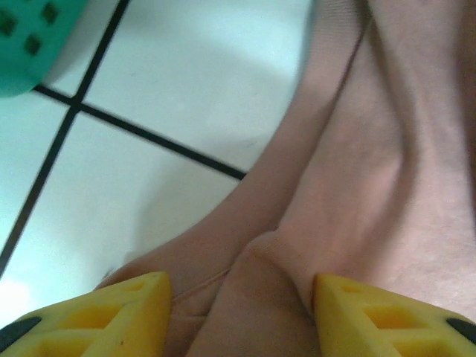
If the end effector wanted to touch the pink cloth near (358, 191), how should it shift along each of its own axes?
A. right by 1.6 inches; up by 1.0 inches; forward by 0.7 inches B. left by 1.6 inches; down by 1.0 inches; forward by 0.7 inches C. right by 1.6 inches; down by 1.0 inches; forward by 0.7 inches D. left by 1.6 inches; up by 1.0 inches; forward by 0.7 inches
A
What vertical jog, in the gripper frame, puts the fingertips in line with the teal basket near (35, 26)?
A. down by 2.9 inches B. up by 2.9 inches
B
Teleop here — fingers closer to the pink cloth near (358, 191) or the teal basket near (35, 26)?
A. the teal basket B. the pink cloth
B
